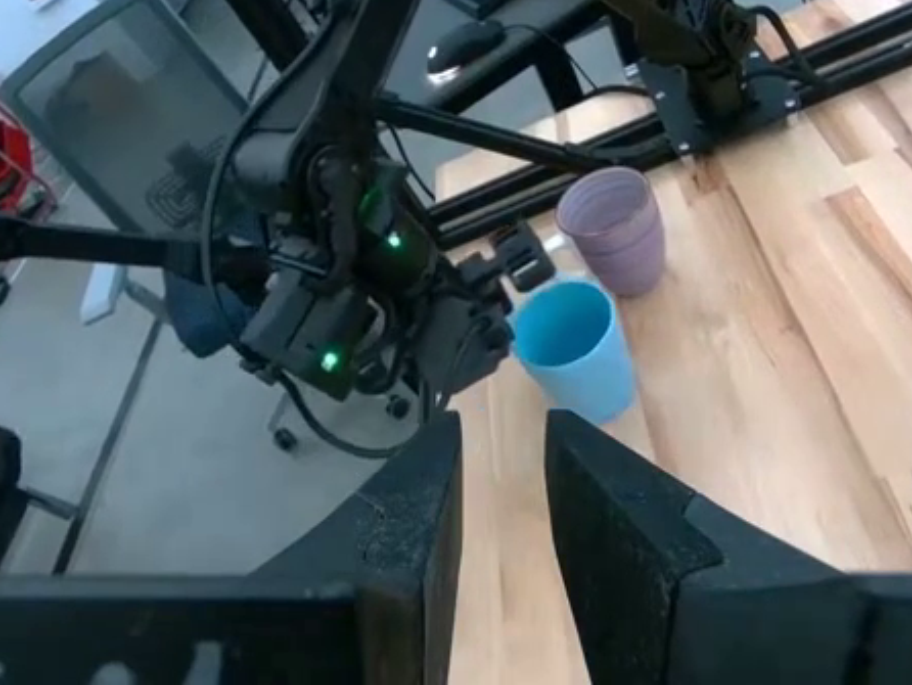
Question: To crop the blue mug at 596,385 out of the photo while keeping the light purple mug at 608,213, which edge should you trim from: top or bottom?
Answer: bottom

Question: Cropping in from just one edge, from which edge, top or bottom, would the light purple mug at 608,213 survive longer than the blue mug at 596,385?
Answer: bottom

